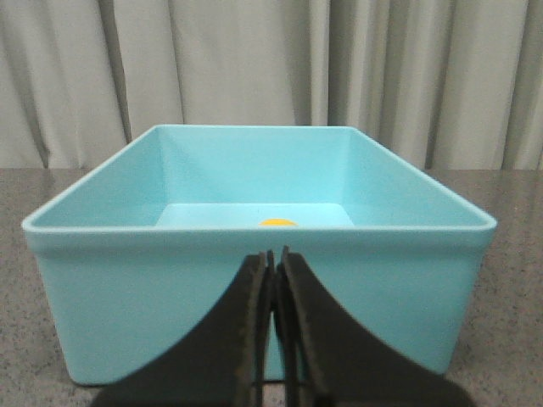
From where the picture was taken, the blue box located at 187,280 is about 21.1 cm away.
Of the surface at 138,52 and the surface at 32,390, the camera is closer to the surface at 32,390.
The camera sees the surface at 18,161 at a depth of 68.3 cm.
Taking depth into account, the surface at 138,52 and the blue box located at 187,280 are 51.2 cm apart.
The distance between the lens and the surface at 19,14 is 62.0 cm.
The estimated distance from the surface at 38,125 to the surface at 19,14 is 16.8 cm.
